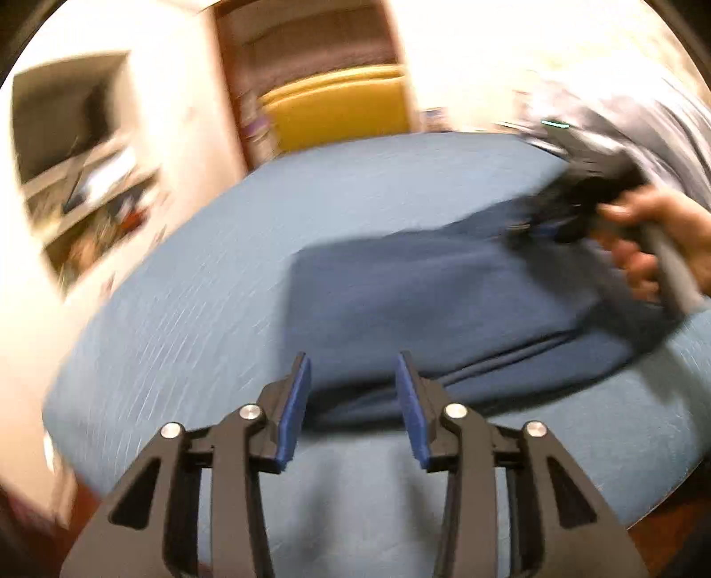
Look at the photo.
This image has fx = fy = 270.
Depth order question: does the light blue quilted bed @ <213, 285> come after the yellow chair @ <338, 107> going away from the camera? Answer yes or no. No
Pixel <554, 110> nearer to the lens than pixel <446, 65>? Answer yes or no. Yes
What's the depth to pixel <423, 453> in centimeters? 6.7
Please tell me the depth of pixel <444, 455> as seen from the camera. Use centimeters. 6.4
